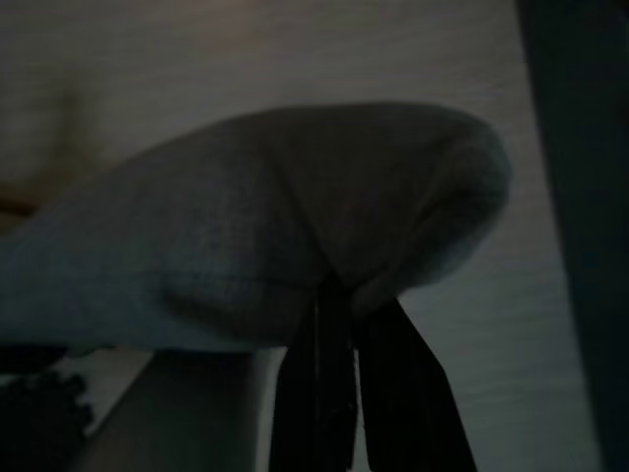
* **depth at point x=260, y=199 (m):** 0.117
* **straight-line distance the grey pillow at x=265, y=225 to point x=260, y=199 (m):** 0.009
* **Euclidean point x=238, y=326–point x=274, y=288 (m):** 0.017
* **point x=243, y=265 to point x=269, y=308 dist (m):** 0.014
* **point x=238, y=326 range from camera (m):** 0.113
